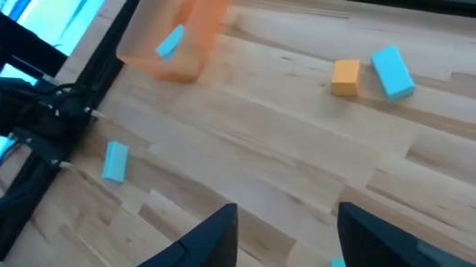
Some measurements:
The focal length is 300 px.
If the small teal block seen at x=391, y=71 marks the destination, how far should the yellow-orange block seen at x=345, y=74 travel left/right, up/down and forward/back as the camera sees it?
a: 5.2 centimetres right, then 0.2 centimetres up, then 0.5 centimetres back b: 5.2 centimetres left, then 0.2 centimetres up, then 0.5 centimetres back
a
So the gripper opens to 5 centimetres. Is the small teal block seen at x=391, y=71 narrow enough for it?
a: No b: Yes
b
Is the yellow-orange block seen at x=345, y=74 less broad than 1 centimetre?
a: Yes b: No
b
